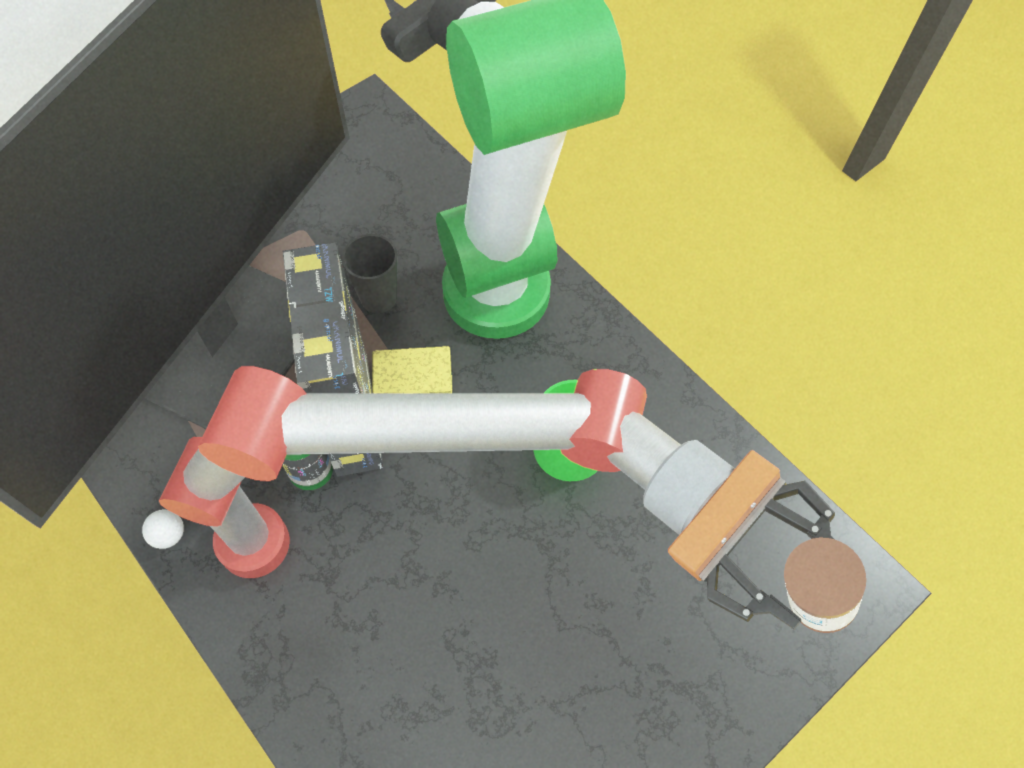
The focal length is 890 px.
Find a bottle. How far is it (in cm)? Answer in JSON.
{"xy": [824, 584], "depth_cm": 56.6}
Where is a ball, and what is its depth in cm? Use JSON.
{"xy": [162, 529], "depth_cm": 96.9}
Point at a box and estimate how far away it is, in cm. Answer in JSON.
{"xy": [327, 336], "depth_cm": 85.8}
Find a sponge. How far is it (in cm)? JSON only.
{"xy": [412, 370], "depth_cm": 108.1}
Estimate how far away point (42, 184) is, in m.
0.73
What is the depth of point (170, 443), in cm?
106.1
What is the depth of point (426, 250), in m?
1.20
